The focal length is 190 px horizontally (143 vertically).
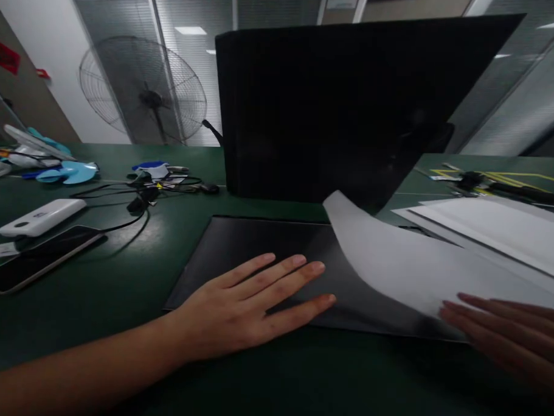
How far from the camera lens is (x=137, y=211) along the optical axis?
410mm

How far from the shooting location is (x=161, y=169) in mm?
589

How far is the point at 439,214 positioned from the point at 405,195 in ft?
0.382

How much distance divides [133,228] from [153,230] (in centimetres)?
4.4

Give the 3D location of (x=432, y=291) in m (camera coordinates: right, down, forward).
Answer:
(0.206, 0.149, 0.297)

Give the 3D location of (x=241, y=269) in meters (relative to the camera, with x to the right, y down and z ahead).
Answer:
(-0.037, 0.084, 0.195)

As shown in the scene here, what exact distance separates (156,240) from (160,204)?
180mm

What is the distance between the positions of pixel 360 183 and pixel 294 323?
0.407m

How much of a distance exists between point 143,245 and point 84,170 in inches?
21.13

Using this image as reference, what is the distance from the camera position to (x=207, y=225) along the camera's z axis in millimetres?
398

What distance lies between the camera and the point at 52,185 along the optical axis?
523mm

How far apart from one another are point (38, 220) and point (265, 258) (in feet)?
1.641

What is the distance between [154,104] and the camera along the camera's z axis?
130.6 centimetres

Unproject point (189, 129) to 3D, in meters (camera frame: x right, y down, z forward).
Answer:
(-1.212, -1.451, 2.468)

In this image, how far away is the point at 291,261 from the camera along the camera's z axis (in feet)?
0.669

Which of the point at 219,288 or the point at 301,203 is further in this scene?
the point at 301,203

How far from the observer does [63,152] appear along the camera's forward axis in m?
0.686

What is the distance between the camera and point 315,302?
194 mm

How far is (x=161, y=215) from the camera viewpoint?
42.0 cm
